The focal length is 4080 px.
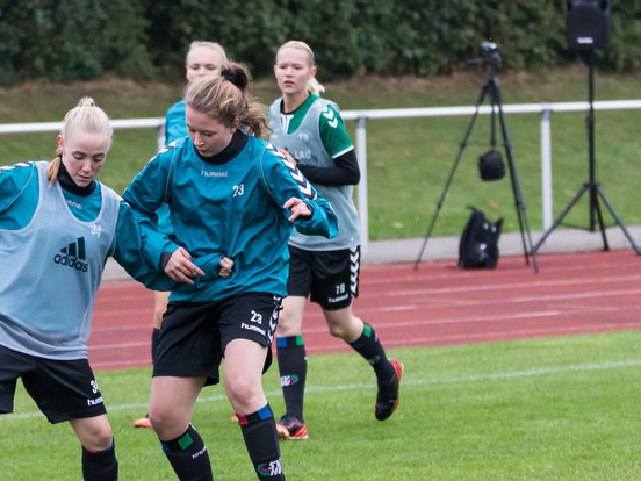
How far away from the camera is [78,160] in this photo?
1418 cm

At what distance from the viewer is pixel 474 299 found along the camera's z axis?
3290 centimetres

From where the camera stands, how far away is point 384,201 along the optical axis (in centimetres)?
4643

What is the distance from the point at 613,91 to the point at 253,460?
47.5 meters

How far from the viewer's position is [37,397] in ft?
48.7

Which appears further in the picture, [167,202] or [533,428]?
[533,428]

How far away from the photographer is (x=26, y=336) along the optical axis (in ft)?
47.4

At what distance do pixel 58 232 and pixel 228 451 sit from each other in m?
4.95

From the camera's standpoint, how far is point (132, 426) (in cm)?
2091

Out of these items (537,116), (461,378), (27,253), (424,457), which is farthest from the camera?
(537,116)

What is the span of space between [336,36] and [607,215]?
13.4 meters

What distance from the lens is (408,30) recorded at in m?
60.2

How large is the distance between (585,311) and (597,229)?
12186mm

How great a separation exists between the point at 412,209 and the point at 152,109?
318 inches

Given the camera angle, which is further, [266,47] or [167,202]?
[266,47]

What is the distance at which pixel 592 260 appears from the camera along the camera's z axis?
38515mm

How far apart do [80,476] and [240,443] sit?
5.81ft

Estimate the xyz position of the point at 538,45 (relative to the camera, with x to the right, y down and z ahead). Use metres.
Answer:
(3.31, -2.96, 62.25)

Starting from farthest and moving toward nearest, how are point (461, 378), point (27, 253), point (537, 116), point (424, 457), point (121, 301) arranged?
point (537, 116) → point (121, 301) → point (461, 378) → point (424, 457) → point (27, 253)

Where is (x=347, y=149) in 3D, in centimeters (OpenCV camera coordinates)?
(13, -43, 1947)

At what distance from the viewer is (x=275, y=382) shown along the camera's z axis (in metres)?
24.5

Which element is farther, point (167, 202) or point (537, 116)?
point (537, 116)

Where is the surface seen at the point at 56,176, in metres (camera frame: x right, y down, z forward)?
(-0.93, -0.23, 14.42)
